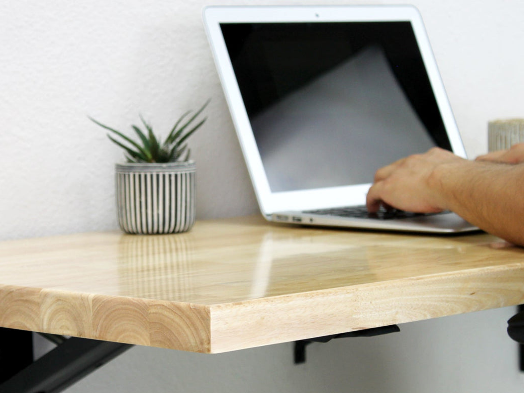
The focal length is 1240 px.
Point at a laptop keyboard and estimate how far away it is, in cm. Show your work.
Location: (366, 213)
Edges: (303, 212), (439, 213)
Apparent size = √((439 - 303)² + (213 - 212)²) = 136 px
Physical size ≈ 13.3 cm
Distance from the camera = focal length × physical size / apparent size = 1240 × 13.3 / 136 = 121.3 cm
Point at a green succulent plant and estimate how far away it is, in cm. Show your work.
Location: (154, 144)
Edges: (111, 141), (205, 119)
Apparent size = √((205 - 111)² + (141 - 119)²) = 97 px
Physical size ≈ 9.4 cm
Distance from the camera = focal length × physical size / apparent size = 1240 × 9.4 / 97 = 120.2 cm
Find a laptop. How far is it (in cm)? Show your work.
Location: (331, 108)
Edges: (208, 7), (469, 231)
Apparent size = √((469 - 208)² + (231 - 7)²) = 344 px
Physical size ≈ 36.1 cm
Distance from the camera = focal length × physical size / apparent size = 1240 × 36.1 / 344 = 130.1 cm
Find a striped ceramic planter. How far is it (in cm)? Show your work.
Location: (155, 197)
Edges: (116, 198), (194, 196)
Apparent size = √((194 - 116)² + (198 - 196)²) = 78 px
Physical size ≈ 7.4 cm
Distance from the camera = focal length × physical size / apparent size = 1240 × 7.4 / 78 = 117.6 cm
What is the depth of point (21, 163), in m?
1.197
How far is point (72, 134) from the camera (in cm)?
122.7
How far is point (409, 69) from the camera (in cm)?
137.7
